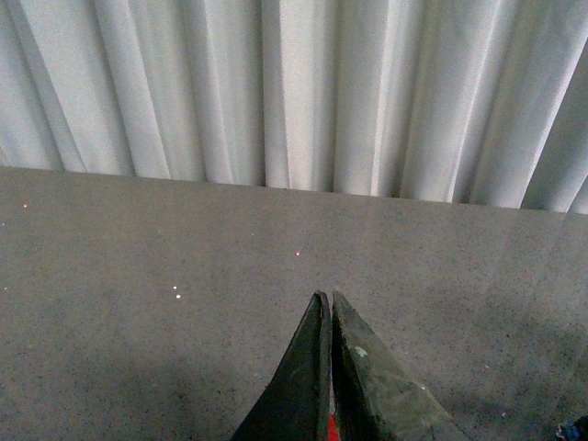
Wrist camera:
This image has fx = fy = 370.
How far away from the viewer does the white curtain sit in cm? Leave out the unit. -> 58.1
